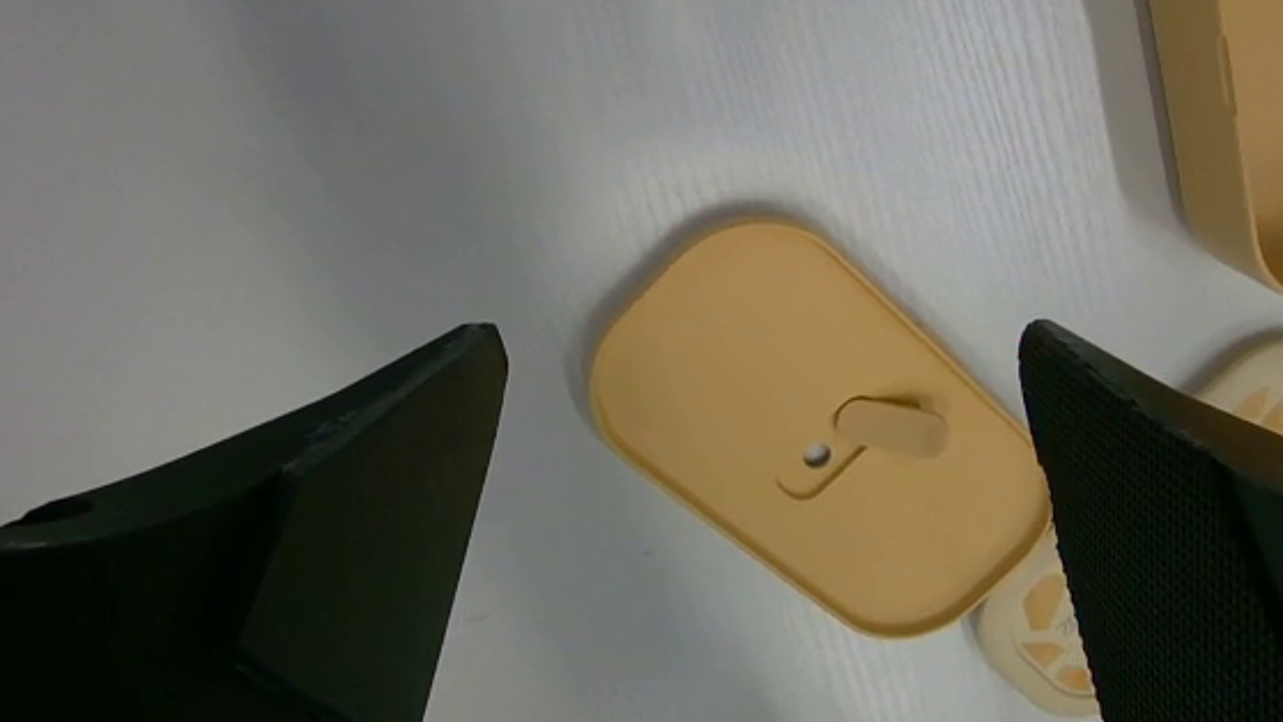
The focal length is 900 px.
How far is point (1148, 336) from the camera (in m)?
0.340
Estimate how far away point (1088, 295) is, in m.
0.329
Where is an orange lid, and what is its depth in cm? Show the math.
Location: (764, 382)
Edges: (730, 534), (918, 329)
Span in the image = sqrt((918 - 730)^2 + (534 - 329)^2) = 278 px
True span ≈ 10.1 cm
Distance = focal length * true span / span in the image = 900 * 10.1 / 278 = 32.7 cm
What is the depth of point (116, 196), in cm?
25.8
